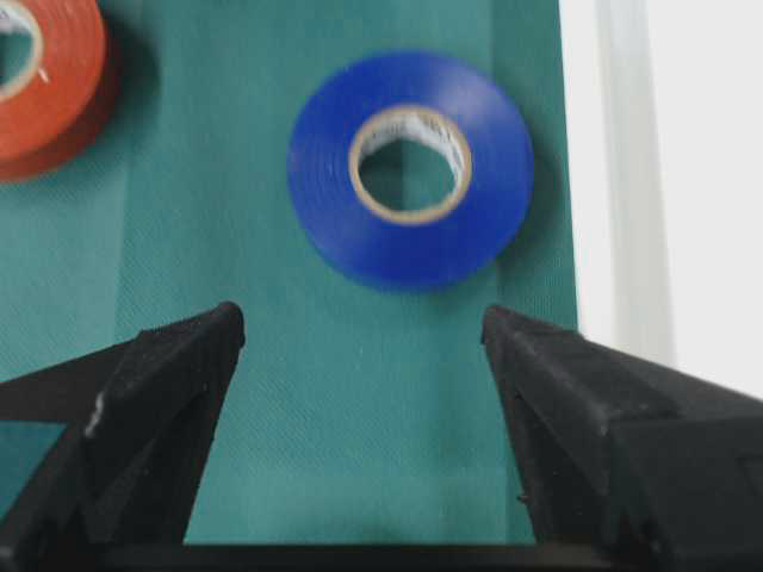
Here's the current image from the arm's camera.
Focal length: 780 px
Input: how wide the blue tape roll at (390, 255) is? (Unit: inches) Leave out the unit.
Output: 2.9
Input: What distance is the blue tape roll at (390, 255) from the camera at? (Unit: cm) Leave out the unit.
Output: 22.8
